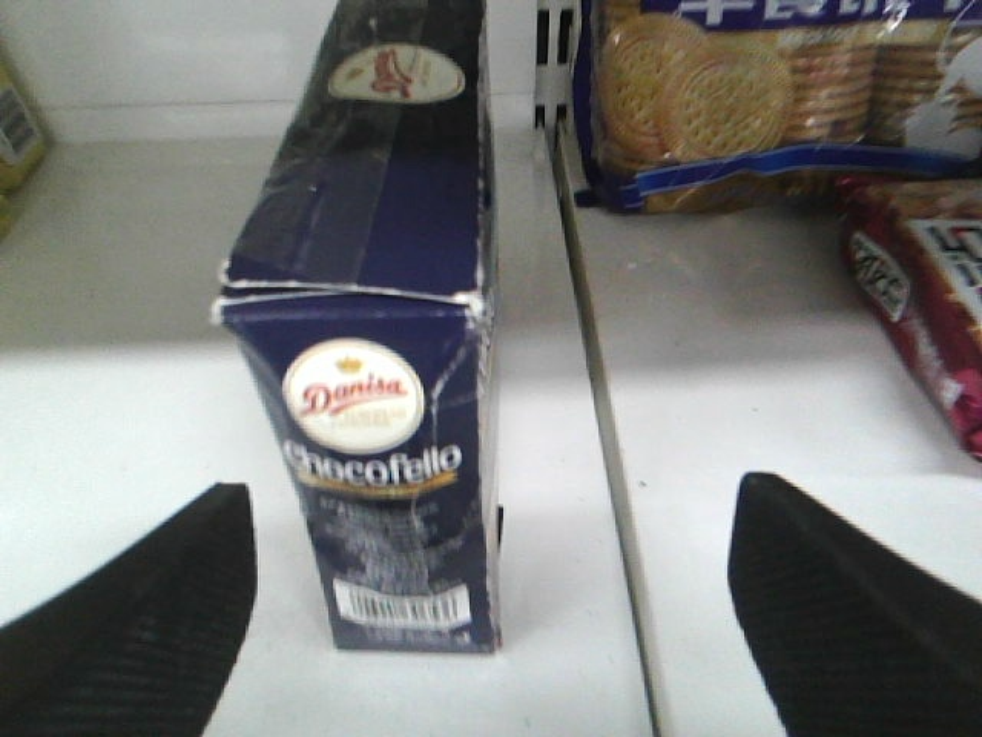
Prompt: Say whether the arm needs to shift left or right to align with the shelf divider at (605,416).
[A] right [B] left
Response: [A]

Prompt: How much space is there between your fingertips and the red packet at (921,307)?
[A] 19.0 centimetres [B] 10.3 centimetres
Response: [A]

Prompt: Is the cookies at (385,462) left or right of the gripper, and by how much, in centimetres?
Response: Left by 2.0 centimetres.

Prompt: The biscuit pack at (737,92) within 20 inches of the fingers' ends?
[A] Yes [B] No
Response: [A]

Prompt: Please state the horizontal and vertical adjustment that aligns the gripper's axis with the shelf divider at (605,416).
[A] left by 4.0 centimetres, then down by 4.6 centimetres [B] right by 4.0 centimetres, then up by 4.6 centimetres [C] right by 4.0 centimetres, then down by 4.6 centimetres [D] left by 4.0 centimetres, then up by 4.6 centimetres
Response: [C]

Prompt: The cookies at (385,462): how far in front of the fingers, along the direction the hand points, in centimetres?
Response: 2.4 centimetres.

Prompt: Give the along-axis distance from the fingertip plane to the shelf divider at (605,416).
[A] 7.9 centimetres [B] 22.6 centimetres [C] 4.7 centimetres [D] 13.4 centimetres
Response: [D]

